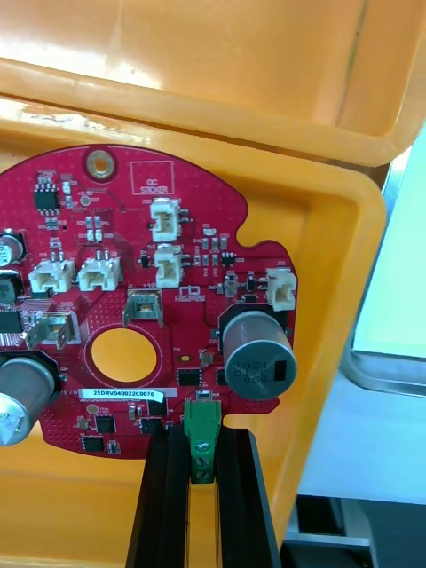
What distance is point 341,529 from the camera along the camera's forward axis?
2.024 feet

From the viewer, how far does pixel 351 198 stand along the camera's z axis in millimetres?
187

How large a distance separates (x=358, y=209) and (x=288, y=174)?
0.043 metres

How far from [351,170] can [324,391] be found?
0.136 metres

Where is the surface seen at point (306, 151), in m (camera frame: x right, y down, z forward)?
(0.053, -0.065, 0.181)

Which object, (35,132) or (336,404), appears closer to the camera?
(35,132)

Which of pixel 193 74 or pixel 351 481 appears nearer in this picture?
pixel 193 74

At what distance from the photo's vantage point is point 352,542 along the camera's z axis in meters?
0.600

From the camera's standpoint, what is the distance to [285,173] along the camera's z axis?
0.600 feet

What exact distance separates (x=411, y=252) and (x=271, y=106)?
15.3 cm

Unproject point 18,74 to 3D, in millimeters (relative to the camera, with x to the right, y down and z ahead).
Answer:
(-88, -95, 163)

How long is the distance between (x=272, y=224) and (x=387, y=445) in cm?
23.5

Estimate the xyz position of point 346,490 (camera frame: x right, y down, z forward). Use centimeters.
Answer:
(13.5, 20.4, 32.7)

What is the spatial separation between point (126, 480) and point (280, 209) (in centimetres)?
26.4

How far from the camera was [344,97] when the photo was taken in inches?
9.19

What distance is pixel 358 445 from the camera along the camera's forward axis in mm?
314

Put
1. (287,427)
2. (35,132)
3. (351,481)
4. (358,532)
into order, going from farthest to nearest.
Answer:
(358,532) > (351,481) > (287,427) > (35,132)

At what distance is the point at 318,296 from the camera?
0.738 ft

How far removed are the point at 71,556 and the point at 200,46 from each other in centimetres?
36.8

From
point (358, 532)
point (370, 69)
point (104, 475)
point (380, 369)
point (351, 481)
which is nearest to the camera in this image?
point (370, 69)

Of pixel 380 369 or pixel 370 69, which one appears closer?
pixel 370 69

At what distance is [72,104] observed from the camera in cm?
16.7

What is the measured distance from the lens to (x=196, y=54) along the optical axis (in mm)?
222
